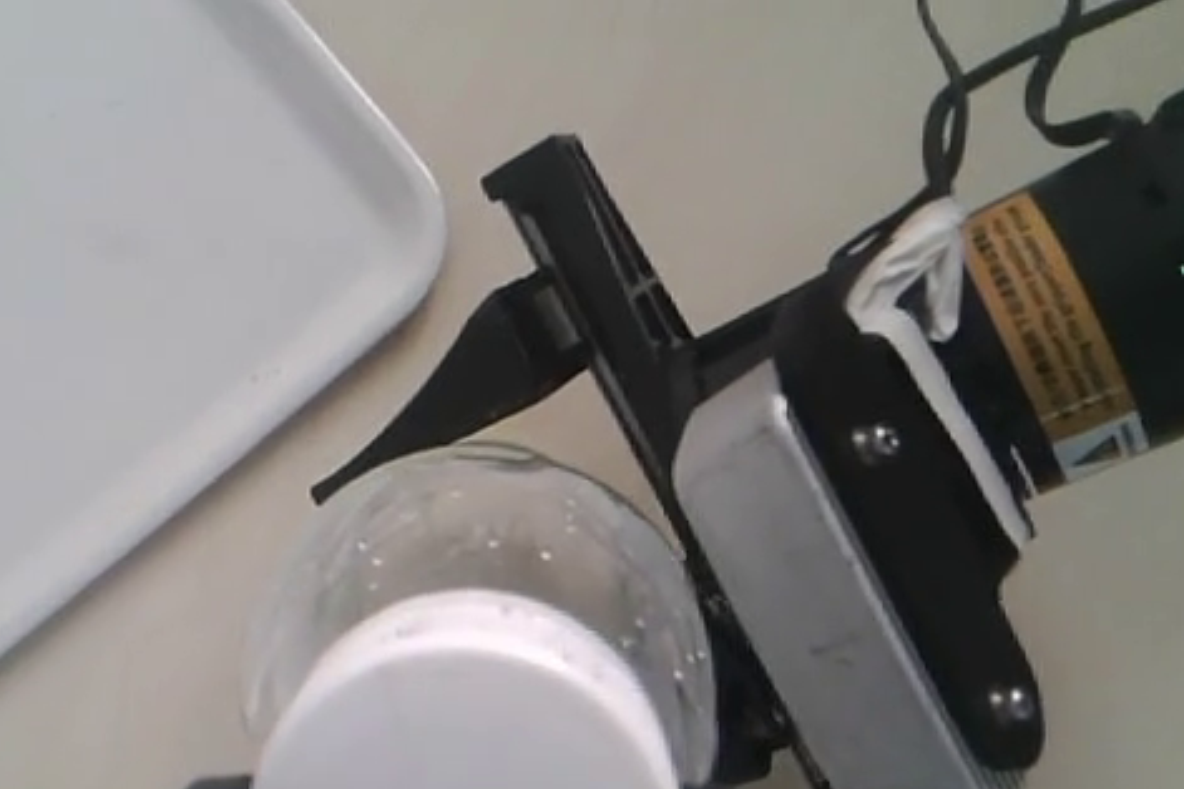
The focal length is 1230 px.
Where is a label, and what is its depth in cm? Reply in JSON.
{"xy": [1062, 355], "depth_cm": 21.2}
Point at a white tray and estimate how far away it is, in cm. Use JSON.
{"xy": [11, 260], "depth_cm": 34.9}
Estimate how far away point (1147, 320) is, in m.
0.21
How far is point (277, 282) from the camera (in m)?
0.35
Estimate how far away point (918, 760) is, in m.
0.18
